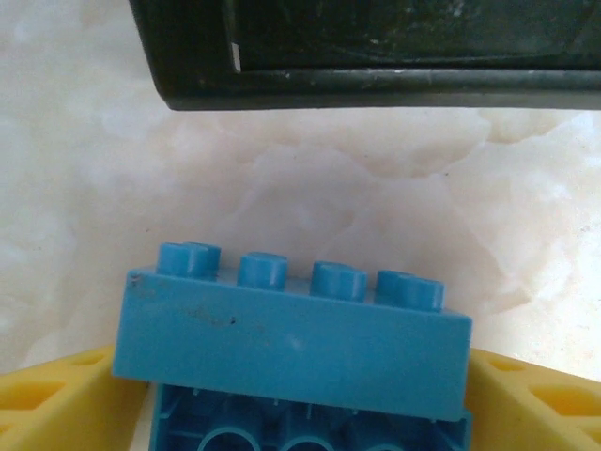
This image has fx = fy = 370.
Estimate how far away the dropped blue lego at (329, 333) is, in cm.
6.6
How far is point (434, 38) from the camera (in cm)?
6.3
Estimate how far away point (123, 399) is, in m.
0.083
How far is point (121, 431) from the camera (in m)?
0.082
